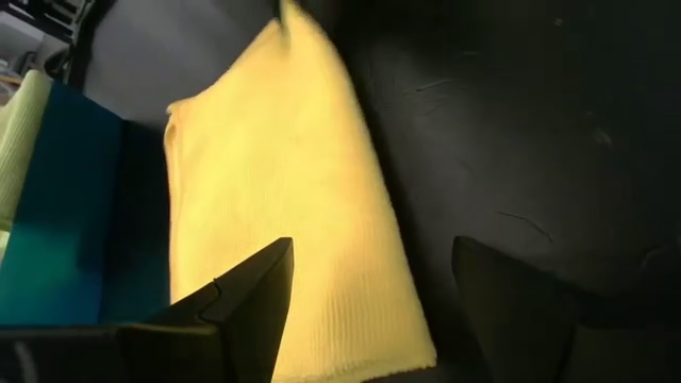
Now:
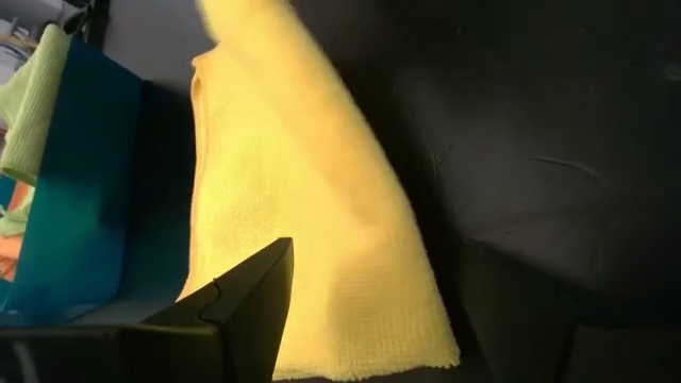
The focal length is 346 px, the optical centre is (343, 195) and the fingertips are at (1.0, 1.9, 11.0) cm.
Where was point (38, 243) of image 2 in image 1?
[11, 289]
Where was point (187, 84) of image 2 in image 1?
[162, 130]
